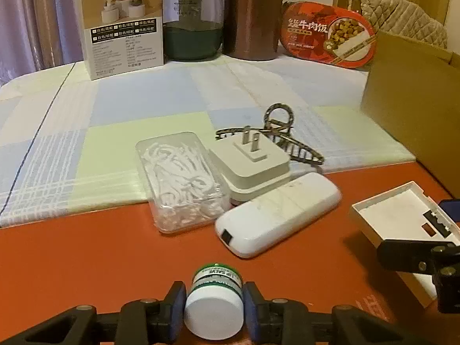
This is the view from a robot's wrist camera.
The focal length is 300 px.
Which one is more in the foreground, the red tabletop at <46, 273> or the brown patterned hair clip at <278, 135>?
the red tabletop
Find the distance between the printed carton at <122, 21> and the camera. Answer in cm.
approx. 37.0 centimetres
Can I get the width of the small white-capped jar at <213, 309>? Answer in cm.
approx. 2.7 centimetres
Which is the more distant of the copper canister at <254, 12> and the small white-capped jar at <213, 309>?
the copper canister
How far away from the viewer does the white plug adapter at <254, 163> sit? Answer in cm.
approx. 23.1 centimetres
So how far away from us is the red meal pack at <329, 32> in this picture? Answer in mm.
approx. 476 millimetres
